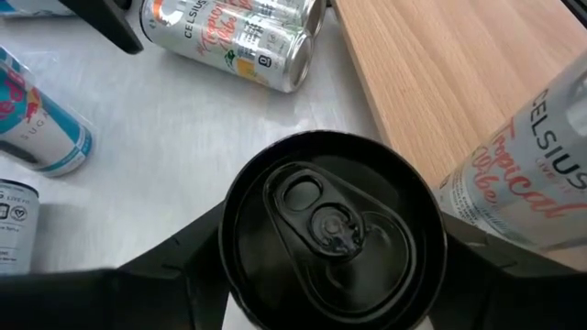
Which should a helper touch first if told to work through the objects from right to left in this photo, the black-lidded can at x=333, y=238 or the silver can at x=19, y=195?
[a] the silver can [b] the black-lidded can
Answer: b
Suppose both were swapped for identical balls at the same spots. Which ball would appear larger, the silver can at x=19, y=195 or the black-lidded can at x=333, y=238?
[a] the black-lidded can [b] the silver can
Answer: a
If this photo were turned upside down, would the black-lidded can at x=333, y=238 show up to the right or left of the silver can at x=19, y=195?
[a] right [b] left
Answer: b
